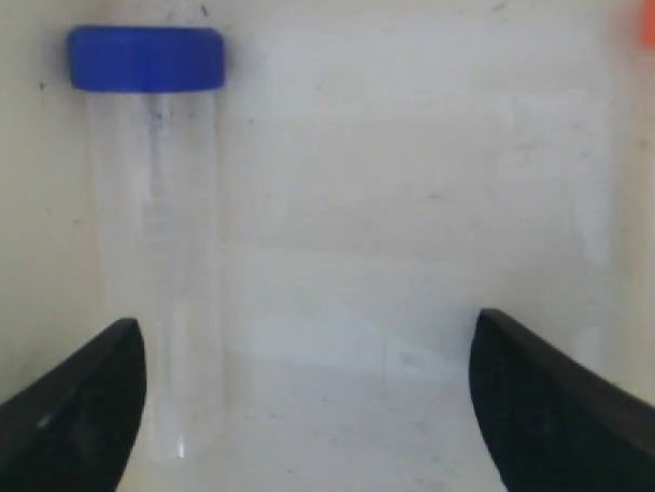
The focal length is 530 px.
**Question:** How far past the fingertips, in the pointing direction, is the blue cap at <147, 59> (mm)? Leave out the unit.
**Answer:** 16

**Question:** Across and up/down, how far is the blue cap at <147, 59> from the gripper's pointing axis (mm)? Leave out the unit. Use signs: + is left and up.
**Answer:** +33, +62

